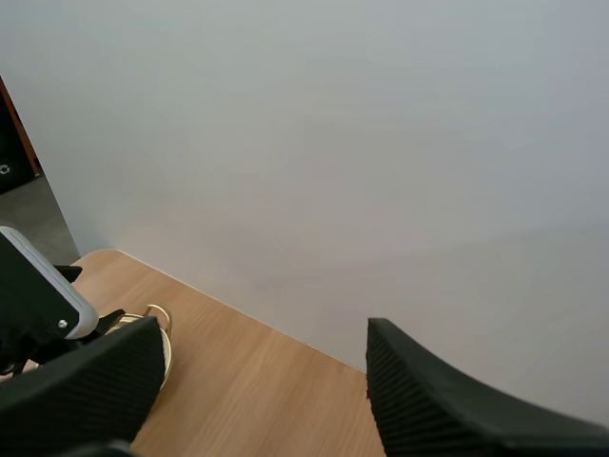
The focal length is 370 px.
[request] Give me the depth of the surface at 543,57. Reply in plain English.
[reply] The surface at 543,57 appears at a camera distance of 28.4 centimeters.
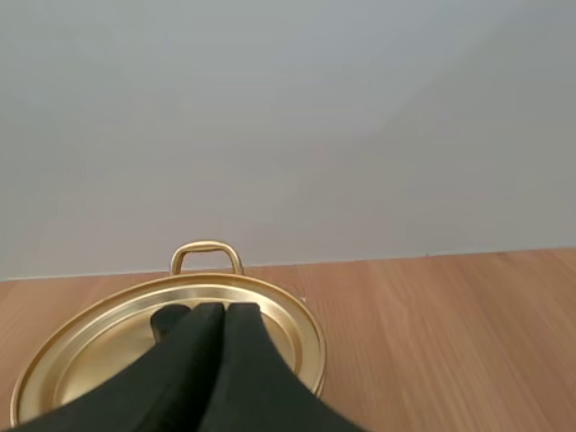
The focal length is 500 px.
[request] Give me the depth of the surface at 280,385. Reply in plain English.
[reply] The surface at 280,385 appears at a camera distance of 7.9 centimeters.
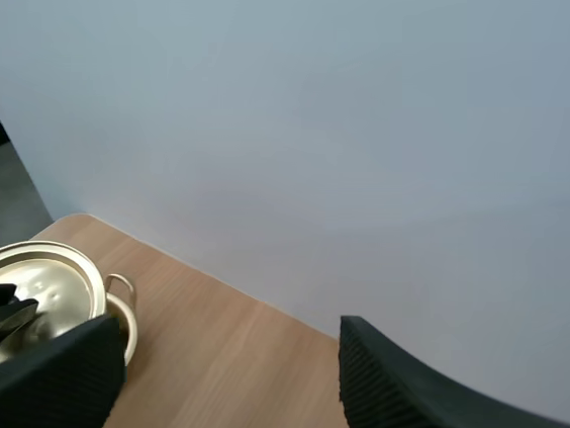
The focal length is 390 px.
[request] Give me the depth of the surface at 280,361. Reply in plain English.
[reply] The surface at 280,361 appears at a camera distance of 55.4 centimeters.
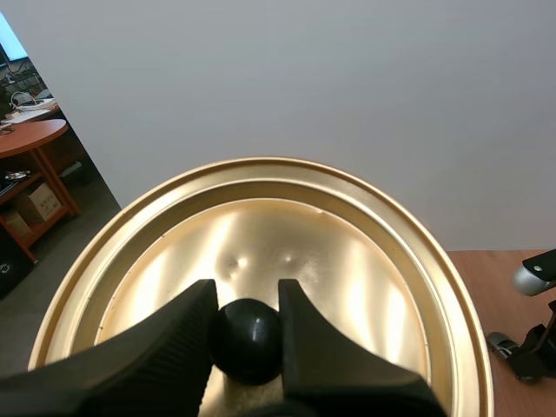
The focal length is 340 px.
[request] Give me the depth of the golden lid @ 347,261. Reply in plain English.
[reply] The golden lid @ 347,261 appears at a camera distance of 15.5 centimeters.
